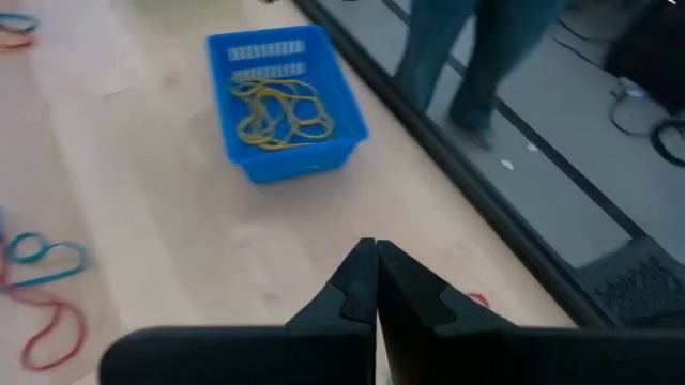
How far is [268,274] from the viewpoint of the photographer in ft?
0.91

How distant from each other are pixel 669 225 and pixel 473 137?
85.0cm

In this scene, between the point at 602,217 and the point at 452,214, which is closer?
the point at 452,214

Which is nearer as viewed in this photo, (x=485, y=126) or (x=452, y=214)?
(x=452, y=214)

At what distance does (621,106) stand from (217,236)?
2.14 meters

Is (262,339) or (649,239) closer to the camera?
(262,339)

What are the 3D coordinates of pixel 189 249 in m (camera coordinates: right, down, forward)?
(-0.124, 0.044, 0.279)

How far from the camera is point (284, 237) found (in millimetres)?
293

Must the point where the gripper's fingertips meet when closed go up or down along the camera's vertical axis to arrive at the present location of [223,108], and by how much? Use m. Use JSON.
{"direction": "up", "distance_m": 0.090}

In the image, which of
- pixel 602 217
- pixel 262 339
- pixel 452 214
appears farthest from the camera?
pixel 602 217

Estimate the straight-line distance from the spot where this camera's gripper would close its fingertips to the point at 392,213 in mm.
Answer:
210

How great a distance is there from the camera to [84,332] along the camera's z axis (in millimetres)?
241

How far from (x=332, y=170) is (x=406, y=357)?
0.27 metres

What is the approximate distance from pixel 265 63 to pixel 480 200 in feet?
0.83

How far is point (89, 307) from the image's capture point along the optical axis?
24.9 centimetres

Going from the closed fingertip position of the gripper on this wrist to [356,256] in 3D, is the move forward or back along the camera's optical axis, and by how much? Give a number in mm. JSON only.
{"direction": "back", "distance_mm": 19}

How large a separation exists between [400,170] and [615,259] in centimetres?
55.3

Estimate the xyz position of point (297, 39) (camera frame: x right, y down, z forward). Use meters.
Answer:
(-0.047, -0.159, 0.352)

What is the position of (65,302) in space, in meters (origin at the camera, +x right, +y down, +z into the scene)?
(-0.201, 0.078, 0.249)

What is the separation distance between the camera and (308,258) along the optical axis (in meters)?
0.29

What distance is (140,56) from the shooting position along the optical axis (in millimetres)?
381

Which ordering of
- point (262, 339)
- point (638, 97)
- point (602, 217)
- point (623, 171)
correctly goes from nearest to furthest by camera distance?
point (262, 339)
point (602, 217)
point (623, 171)
point (638, 97)

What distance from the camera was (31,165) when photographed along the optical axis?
11.81 inches

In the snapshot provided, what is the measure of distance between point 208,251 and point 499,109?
164.8 centimetres

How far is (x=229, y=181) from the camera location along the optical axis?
31.4 centimetres

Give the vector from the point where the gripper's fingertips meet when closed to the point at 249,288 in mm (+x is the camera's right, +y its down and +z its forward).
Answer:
(-83, 54, 160)

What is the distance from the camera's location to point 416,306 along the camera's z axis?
6.6cm
